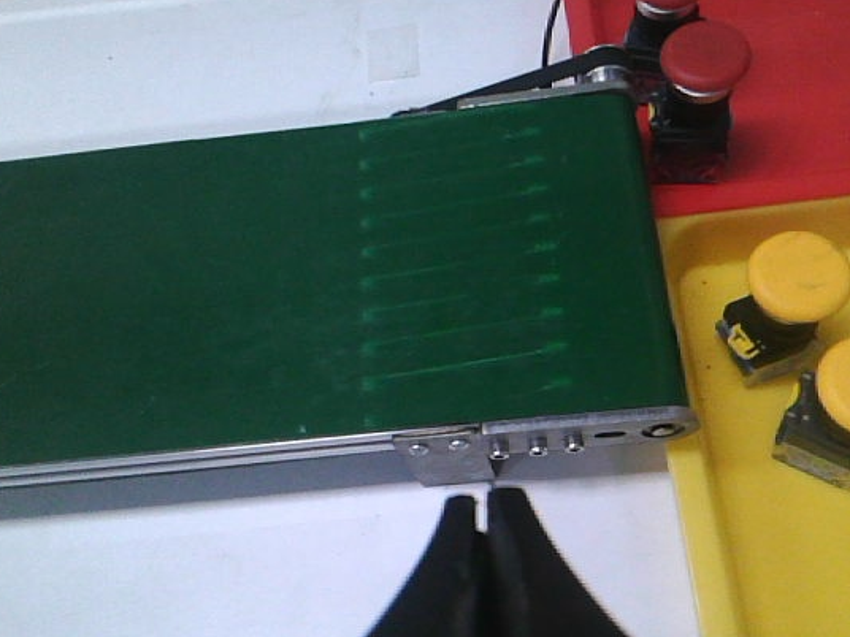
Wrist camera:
The width across the red button at 708,56 works out to 3.7 centimeters.
